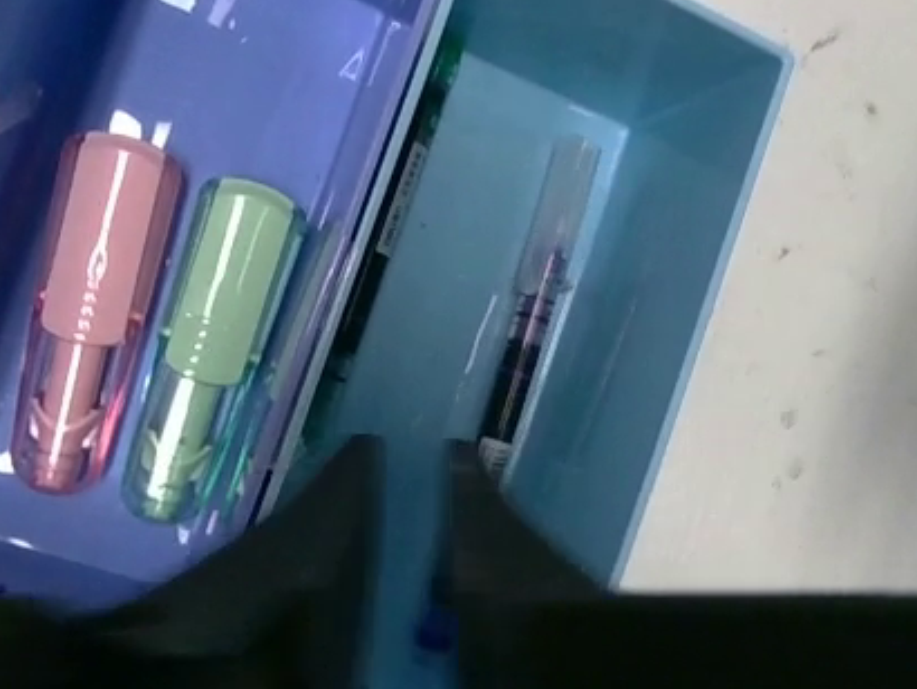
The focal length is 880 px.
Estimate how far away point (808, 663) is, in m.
0.032
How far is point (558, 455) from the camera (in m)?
0.226
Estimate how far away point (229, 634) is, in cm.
6.9
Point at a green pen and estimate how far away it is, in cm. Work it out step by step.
Position in the image: (247, 231)
Edges: (165, 519), (259, 185)
Span in pixels = sqrt((259 - 165)^2 + (519 - 185)^2) = 347 px
Actual span ≈ 8.4 cm
Depth = focal length * actual span / span in pixels = 880 * 8.4 / 347 = 21.3 cm
